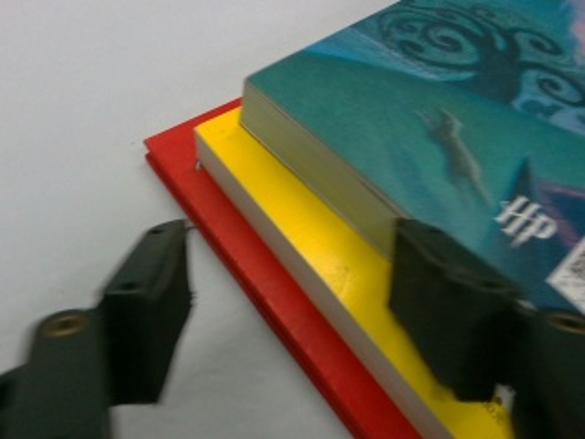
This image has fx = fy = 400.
Looking at the surface at (x=339, y=310) and the surface at (x=527, y=267), the one further back is the surface at (x=339, y=310).
Looking at the surface at (x=218, y=224) and the surface at (x=503, y=319), the one further back is the surface at (x=218, y=224).
Looking at the surface at (x=81, y=41) and the surface at (x=145, y=277), the one further back is the surface at (x=81, y=41).
Seen from the camera, the surface at (x=52, y=68) lies at a depth of 18.8 centimeters.
